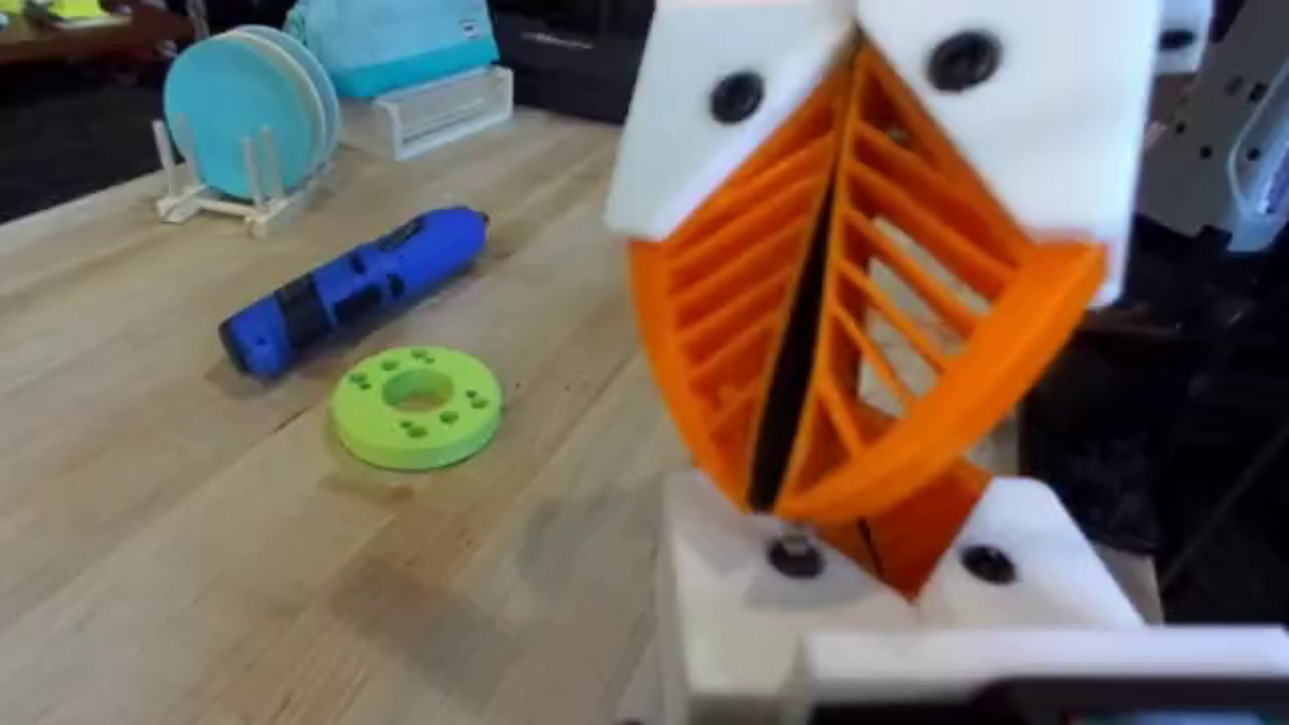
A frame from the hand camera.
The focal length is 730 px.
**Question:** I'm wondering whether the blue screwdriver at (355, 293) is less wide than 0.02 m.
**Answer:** Nope

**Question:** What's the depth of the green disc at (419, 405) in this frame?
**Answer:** 0.413 m

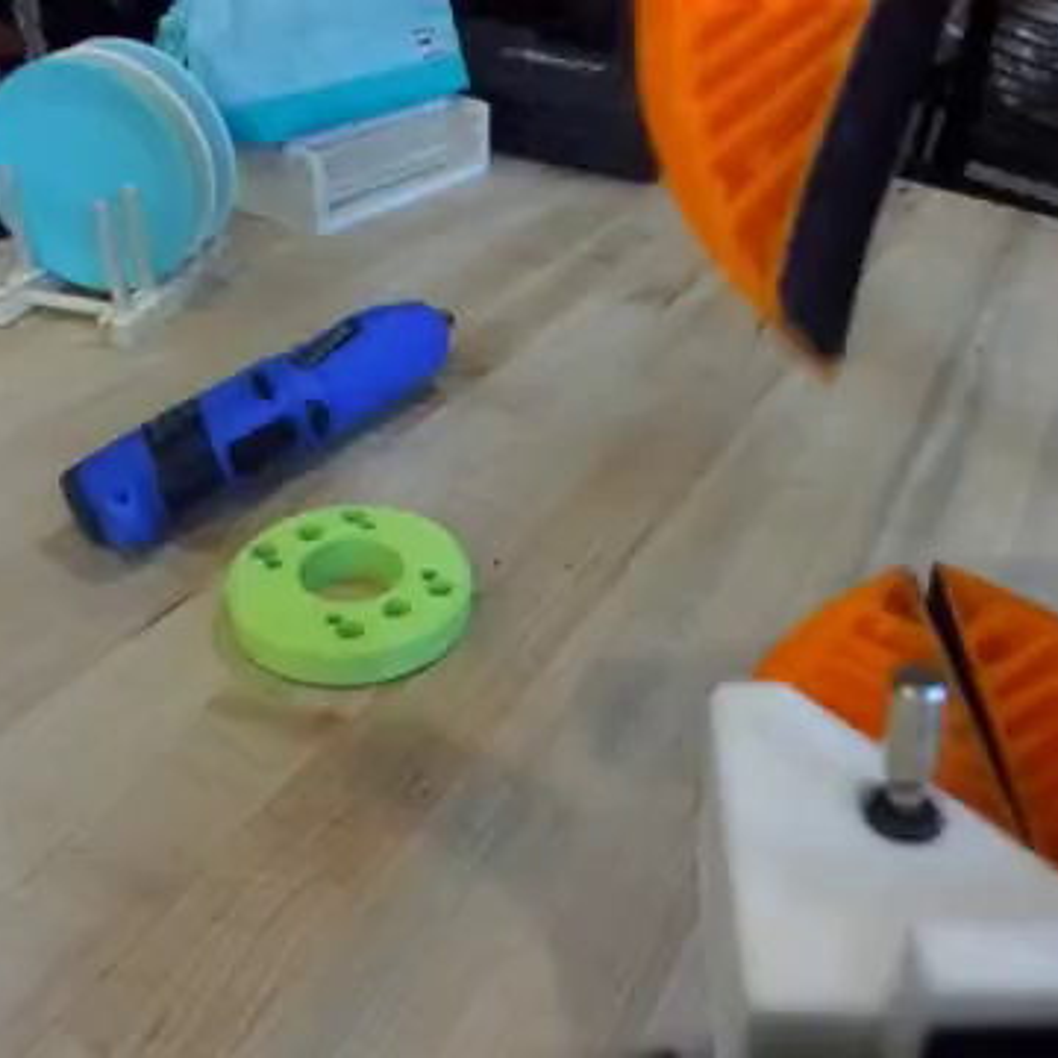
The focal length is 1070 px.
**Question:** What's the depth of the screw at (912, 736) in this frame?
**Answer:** 0.140 m

